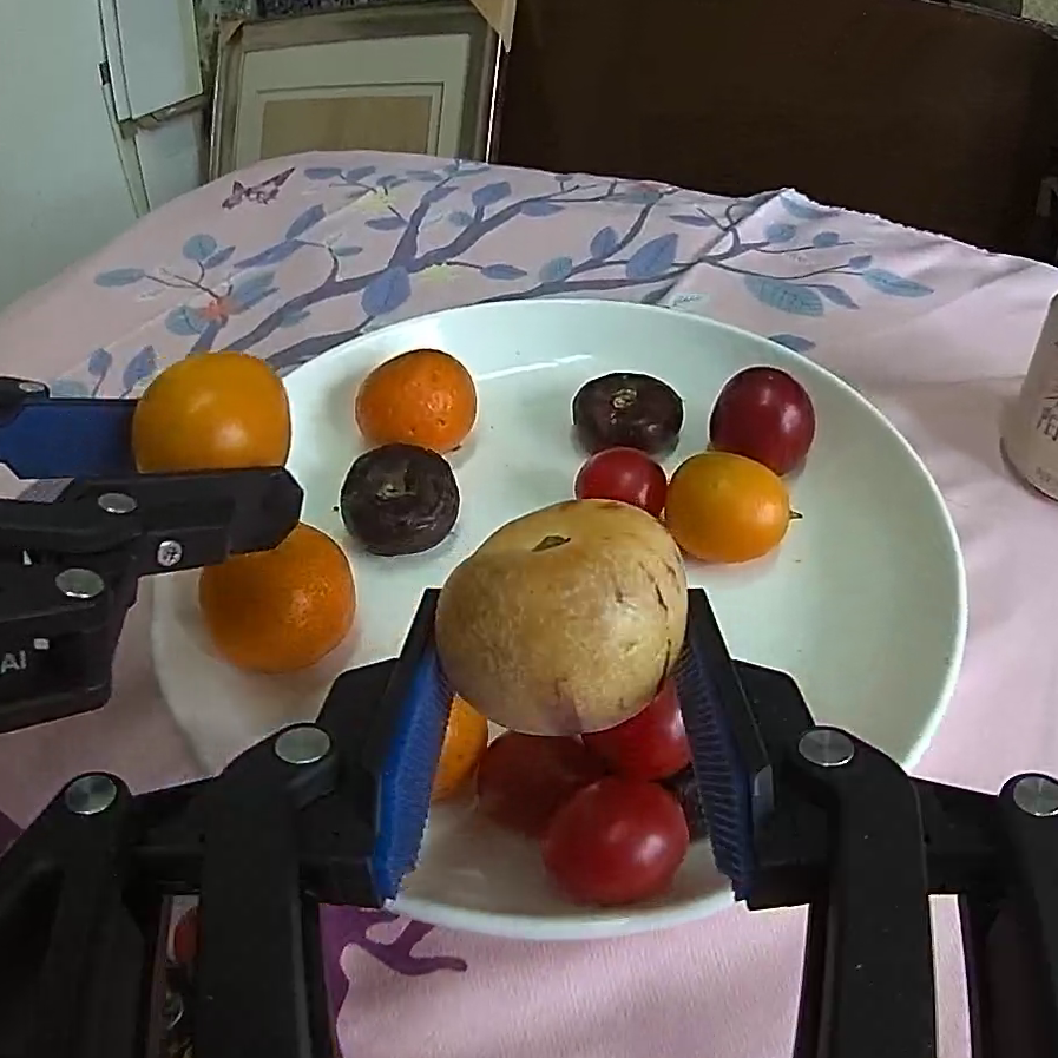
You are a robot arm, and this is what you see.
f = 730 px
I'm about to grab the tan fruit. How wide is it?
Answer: 4.0 cm
